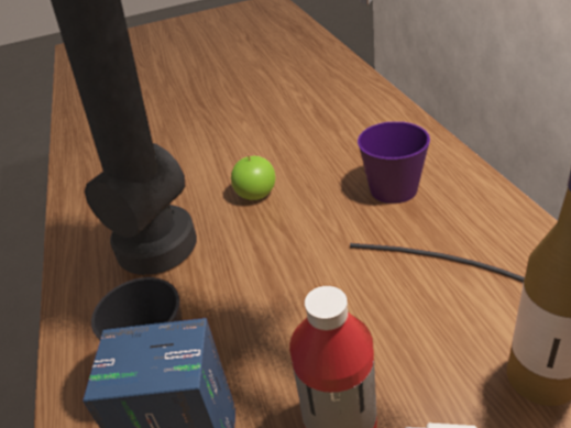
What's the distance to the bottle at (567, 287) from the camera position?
Estimated at 0.395 m.

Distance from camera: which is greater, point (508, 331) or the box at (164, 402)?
Point (508, 331), it's more distant.

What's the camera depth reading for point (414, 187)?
Looks like 0.711 m.

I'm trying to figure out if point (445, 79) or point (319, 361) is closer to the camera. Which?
Point (319, 361).

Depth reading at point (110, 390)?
Maybe 0.393 m.

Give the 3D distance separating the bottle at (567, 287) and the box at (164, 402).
roughly 0.300 m

